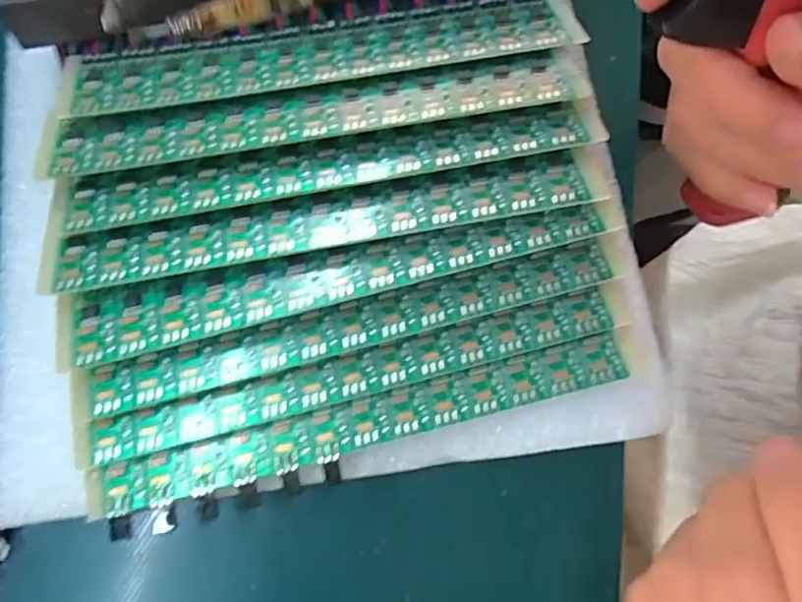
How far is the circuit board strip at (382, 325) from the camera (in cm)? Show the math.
Edges: (91, 395), (603, 256)
Real size ≈ 15.7 cm
Size in pixels = √((603 − 91)² + (395 − 256)²) = 531 px
Focal length ≈ 590 px
Depth = focal length × real size / size in pixels = 590 × 15.7 / 531 = 17.4 cm
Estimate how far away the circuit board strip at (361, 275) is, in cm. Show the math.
Edges: (74, 333), (604, 225)
Real size ≈ 15.6 cm
Size in pixels = √((604 − 74)² + (333 − 225)²) = 541 px
Depth = focal length × real size / size in pixels = 590 × 15.6 / 541 = 17.0 cm
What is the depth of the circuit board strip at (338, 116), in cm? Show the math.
Edges: (45, 151), (565, 77)
Real size ≈ 16.1 cm
Size in pixels = √((565 − 45)² + (151 − 77)²) = 525 px
Depth = focal length × real size / size in pixels = 590 × 16.1 / 525 = 18.1 cm
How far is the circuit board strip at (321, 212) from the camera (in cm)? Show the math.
Edges: (45, 238), (609, 196)
Real size ≈ 16.6 cm
Size in pixels = √((609 − 45)² + (238 − 196)²) = 566 px
Depth = focal length × real size / size in pixels = 590 × 16.6 / 566 = 17.3 cm
